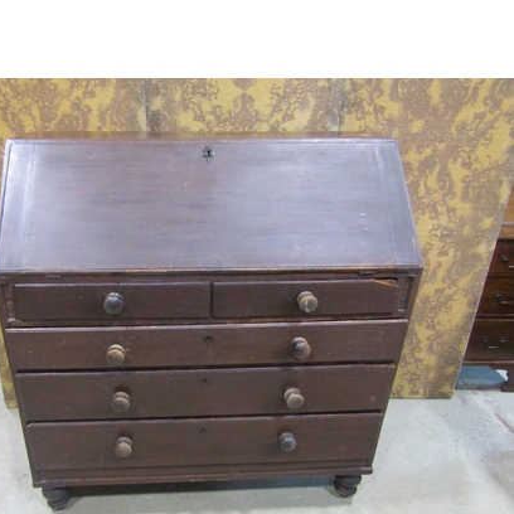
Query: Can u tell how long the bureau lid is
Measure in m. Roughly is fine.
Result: 1.0 m.
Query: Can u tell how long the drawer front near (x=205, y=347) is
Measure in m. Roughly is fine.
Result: 1.0 m.
